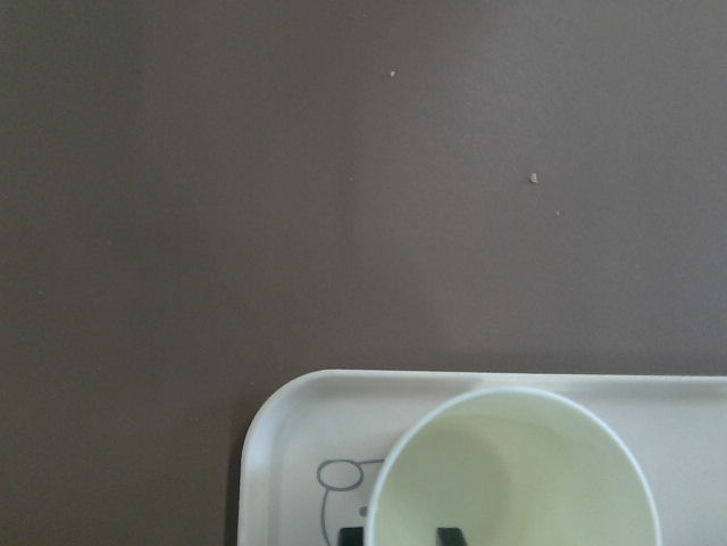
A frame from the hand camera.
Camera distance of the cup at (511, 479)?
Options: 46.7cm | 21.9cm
21.9cm
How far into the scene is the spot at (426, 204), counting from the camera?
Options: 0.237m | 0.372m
0.237m
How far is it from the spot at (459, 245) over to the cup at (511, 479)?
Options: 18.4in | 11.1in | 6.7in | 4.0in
4.0in
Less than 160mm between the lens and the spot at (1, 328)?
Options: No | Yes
No
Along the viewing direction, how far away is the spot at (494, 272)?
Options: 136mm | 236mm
236mm
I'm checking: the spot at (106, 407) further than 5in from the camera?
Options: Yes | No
Yes
